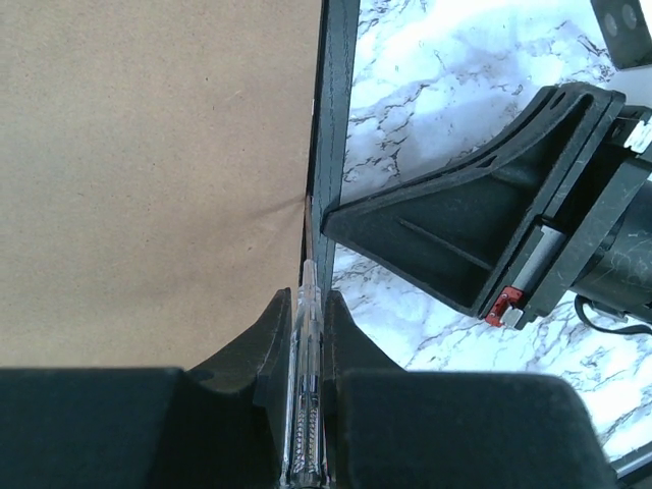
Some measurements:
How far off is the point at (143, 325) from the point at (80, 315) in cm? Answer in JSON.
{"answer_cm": 2.8}

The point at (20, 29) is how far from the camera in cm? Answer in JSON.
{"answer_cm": 15.5}

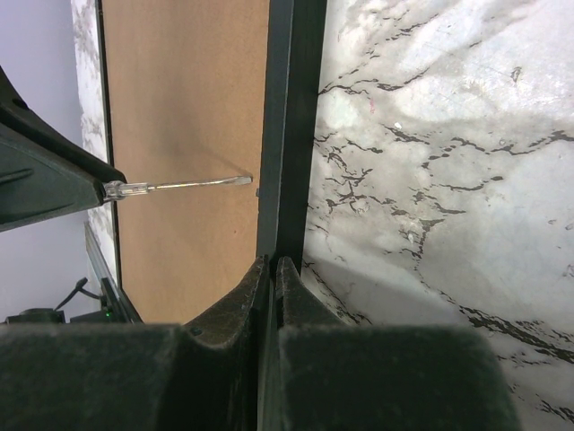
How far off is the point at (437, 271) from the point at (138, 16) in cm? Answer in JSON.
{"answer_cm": 28.7}

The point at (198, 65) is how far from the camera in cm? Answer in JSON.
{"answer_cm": 19.3}

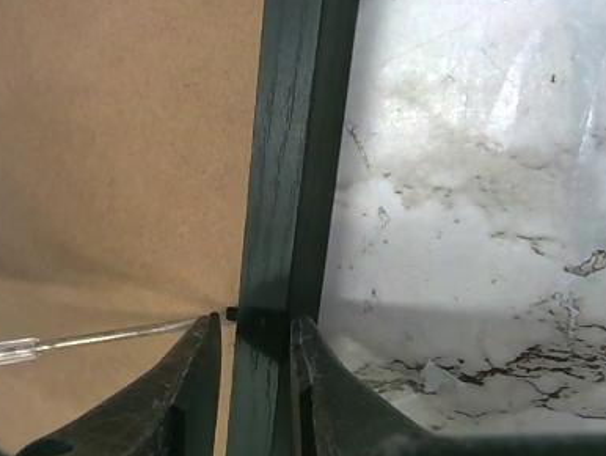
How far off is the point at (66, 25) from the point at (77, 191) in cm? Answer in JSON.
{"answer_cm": 4.8}

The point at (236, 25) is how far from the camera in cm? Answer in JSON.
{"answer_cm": 14.6}

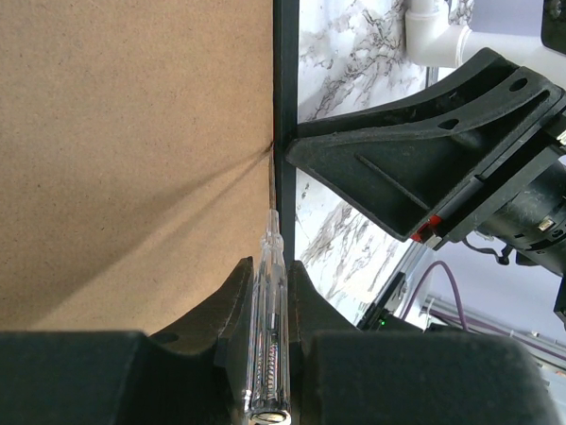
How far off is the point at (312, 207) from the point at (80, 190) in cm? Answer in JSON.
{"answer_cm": 18.1}

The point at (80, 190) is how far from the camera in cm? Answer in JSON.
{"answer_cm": 12.7}

